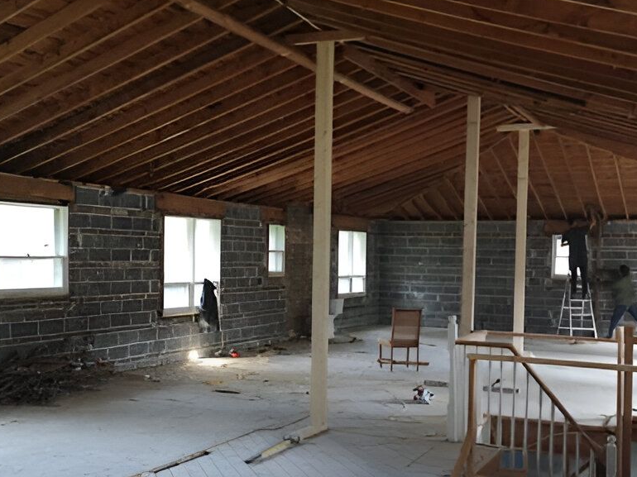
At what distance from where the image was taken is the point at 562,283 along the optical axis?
16030mm

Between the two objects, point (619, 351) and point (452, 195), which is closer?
point (619, 351)

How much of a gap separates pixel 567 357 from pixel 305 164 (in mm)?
5425

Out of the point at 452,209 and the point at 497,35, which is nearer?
the point at 497,35

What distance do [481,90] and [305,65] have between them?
72.1 inches

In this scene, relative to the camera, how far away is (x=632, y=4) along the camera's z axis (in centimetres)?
344

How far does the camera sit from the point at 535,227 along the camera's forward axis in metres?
16.3

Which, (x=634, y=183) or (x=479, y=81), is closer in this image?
(x=479, y=81)

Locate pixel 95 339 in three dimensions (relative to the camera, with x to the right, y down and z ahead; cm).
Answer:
(-291, 132, 989)

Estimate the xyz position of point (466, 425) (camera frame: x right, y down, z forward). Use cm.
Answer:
(133, 168, 672)

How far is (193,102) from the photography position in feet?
28.2

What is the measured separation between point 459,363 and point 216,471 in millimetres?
2429

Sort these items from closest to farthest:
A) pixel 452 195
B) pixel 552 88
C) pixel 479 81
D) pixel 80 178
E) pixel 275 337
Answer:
pixel 552 88 → pixel 479 81 → pixel 80 178 → pixel 275 337 → pixel 452 195

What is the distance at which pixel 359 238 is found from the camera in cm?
1740

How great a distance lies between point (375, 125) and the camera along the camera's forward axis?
11.0m

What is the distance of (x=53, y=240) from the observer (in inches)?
373

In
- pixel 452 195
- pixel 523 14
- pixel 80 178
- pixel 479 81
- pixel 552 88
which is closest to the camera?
pixel 523 14

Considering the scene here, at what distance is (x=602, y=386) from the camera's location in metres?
9.93

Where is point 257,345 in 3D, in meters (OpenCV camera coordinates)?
(-1.07, 1.88, 13.29)

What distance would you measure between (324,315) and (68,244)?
13.9 feet

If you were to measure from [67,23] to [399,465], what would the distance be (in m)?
4.36

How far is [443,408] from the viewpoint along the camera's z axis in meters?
8.23

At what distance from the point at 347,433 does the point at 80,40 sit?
166 inches
